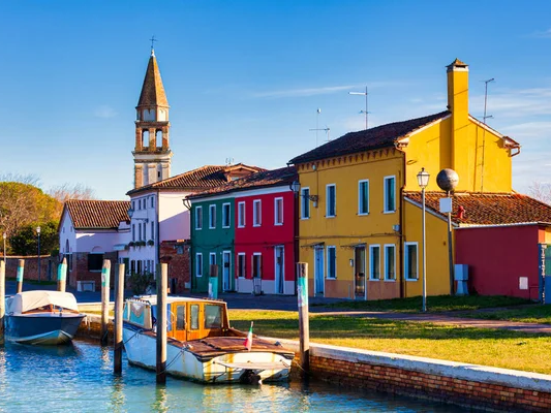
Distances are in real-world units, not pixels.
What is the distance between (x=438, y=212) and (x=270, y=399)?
15903 millimetres

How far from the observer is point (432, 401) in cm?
1621

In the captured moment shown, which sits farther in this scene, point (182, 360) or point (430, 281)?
point (430, 281)

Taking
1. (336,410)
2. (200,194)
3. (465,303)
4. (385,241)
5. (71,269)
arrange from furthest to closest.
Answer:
(71,269) → (200,194) → (385,241) → (465,303) → (336,410)

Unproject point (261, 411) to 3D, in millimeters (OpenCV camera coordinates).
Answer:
(-272, 3859, 17798)

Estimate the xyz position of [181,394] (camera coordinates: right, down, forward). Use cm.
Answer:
(-192, 386, 1937)

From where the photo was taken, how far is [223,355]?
65.9 feet

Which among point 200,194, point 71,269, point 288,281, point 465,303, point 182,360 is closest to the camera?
point 182,360

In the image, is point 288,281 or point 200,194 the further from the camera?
point 200,194

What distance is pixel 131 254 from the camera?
64111 mm

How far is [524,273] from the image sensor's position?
98.5 feet

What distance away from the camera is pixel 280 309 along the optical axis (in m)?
33.2

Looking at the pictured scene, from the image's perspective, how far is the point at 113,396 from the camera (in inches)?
772

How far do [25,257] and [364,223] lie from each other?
1772 inches

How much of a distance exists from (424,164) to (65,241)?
41500 millimetres

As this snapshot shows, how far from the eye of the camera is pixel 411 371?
1677cm

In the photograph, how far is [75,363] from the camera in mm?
25214

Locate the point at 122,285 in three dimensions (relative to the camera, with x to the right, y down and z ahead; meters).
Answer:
(-3.77, 1.95, 23.36)

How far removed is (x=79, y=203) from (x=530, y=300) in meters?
47.2

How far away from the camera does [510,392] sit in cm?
1462

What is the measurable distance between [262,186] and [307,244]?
4642 millimetres

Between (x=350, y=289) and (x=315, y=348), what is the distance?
61.9 feet

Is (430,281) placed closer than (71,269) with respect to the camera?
Yes
